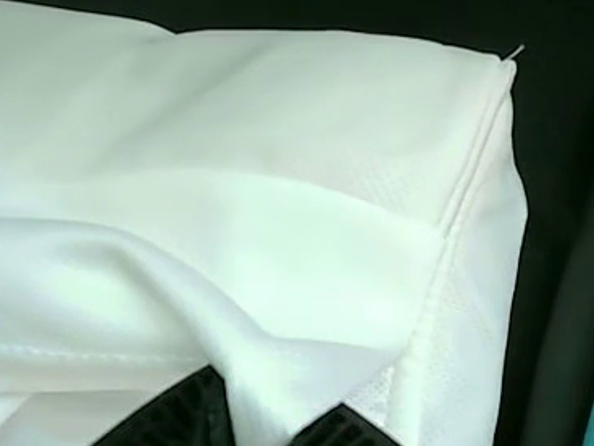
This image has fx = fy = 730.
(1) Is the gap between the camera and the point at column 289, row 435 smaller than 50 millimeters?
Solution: no
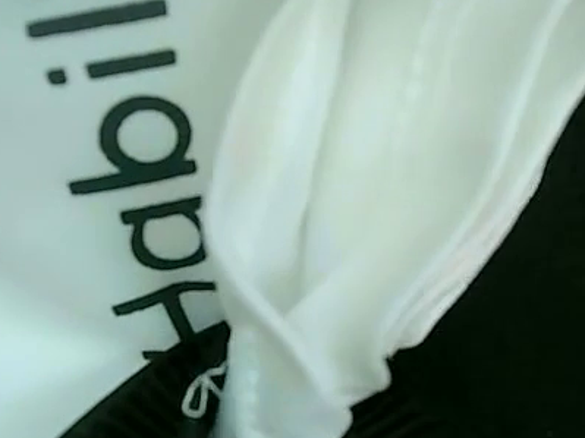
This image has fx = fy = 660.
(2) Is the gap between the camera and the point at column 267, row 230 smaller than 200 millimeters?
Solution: yes
